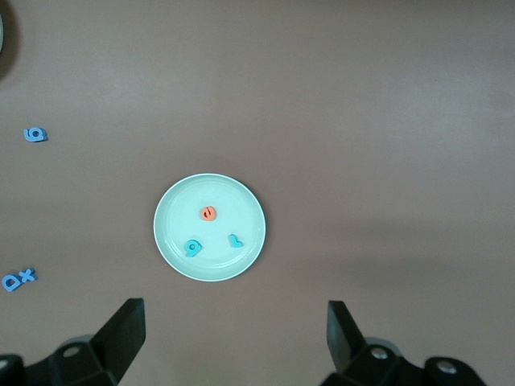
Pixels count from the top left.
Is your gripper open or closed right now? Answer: Open
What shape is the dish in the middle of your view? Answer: It is round.
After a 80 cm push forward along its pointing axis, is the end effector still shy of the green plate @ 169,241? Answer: No.
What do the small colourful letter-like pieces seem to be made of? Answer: They seem to be made of plastic or foam.
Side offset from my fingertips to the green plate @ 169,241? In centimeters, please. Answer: 15.0 to the left
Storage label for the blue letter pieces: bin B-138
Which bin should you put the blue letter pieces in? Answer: The blue letter pieces should go in bin B-138.
